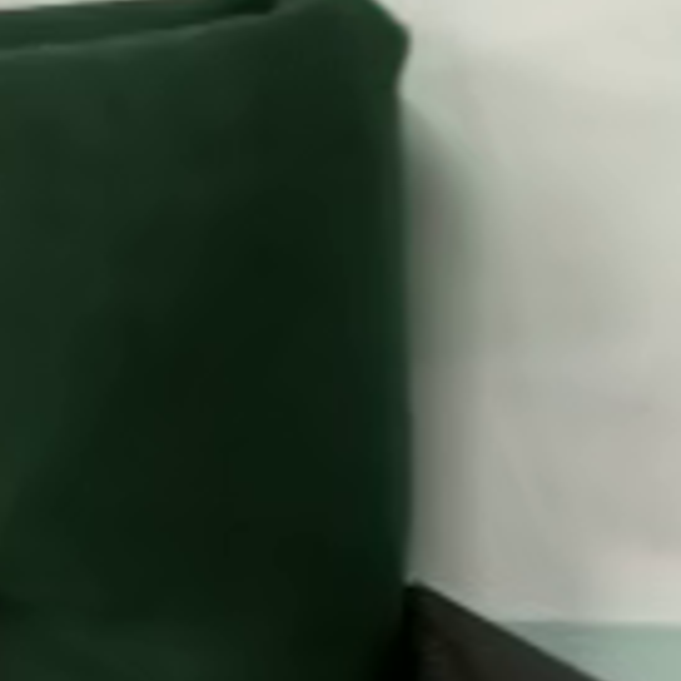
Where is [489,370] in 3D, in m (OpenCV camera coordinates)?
(0.021, 0.004, 0.165)

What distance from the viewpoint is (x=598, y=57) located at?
0.488 feet

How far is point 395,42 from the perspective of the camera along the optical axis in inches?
6.35

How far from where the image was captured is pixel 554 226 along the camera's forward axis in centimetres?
15.6

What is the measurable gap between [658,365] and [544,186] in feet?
0.090

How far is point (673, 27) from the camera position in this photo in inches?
5.68

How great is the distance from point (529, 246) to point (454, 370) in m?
0.021

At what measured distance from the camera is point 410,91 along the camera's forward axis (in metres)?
0.162

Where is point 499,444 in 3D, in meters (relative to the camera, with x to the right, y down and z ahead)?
(0.022, 0.015, 0.166)

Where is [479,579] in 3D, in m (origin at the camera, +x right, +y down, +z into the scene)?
(0.021, 0.036, 0.173)

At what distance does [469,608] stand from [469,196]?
0.211 feet

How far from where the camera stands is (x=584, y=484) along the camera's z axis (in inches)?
6.36

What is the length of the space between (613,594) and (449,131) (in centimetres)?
6.8

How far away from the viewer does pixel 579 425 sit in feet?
0.525

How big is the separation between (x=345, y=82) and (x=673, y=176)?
45mm

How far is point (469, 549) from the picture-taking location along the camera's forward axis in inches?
6.80

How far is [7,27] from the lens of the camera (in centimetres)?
18.9
